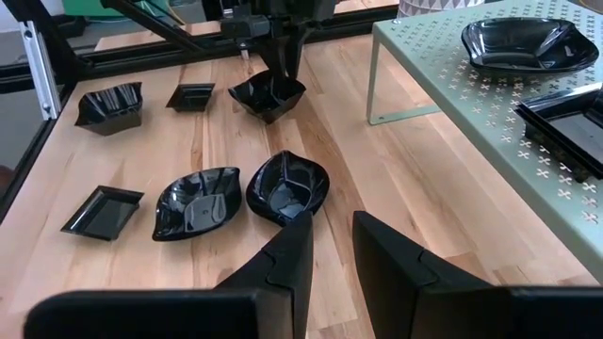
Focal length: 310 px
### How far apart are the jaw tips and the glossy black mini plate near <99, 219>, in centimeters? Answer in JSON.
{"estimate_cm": 32.8}

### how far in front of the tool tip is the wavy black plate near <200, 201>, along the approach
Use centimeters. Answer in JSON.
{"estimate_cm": 19.6}

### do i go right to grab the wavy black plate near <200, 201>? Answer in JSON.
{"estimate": false}

